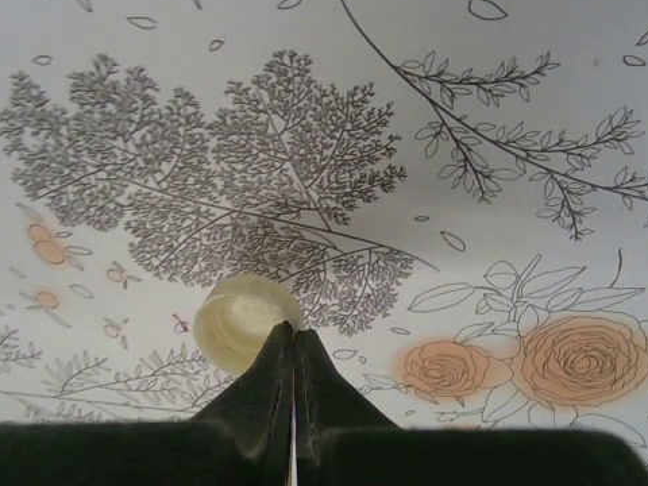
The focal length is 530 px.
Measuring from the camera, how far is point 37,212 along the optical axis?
0.17 m

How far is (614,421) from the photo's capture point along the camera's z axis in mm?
176

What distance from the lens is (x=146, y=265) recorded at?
17.6 centimetres

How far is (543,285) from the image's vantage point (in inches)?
6.02

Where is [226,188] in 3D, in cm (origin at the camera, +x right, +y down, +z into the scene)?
(-2.9, -1.6, 15.5)

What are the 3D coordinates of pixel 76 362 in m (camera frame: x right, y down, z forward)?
(-0.102, 0.049, 0.211)

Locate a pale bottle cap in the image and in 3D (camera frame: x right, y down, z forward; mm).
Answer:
(235,319), at (-29, 25, 170)

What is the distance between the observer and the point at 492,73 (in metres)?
0.12

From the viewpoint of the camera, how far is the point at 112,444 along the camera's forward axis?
3.3cm

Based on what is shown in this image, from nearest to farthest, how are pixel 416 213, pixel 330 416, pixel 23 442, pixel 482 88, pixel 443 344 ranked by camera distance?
pixel 23 442 → pixel 330 416 → pixel 482 88 → pixel 416 213 → pixel 443 344

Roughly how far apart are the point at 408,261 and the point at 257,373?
6.9 cm

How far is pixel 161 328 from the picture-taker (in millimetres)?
191

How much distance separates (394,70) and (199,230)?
7.6cm

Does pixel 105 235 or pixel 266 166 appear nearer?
pixel 266 166

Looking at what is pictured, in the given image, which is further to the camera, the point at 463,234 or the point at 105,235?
the point at 105,235

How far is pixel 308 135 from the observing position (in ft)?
0.46

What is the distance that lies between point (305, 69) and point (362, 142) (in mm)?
23

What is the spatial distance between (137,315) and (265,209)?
0.233 feet
